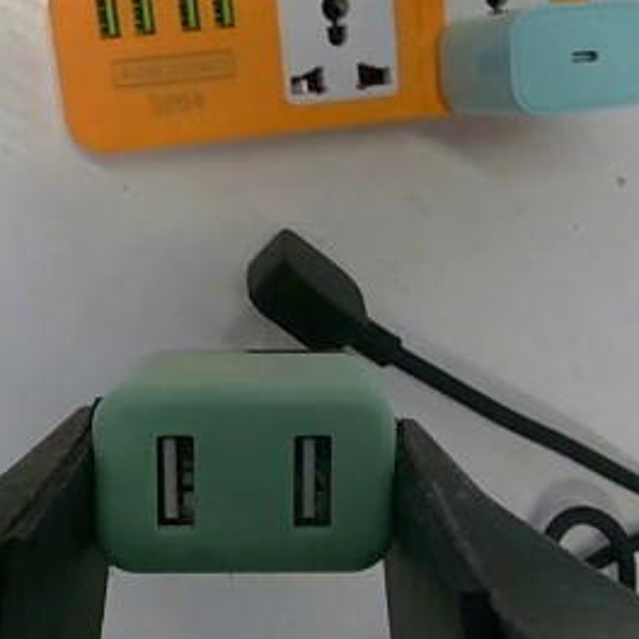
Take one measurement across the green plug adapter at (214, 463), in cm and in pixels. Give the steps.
True span ≈ 4.0 cm
Endpoints: (95, 463), (393, 463)
Span in the image = 393 - 95 = 298 px
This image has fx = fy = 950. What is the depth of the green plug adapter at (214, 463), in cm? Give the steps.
Distance from the camera = focal length * true span / span in the image = 950 * 4.0 / 298 = 12.8 cm
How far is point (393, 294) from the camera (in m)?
0.322
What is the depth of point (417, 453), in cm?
12.3
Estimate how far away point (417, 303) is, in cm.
32.5
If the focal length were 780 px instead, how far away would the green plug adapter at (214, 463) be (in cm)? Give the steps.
Distance from the camera = focal length * true span / span in the image = 780 * 4.0 / 298 = 10.5 cm
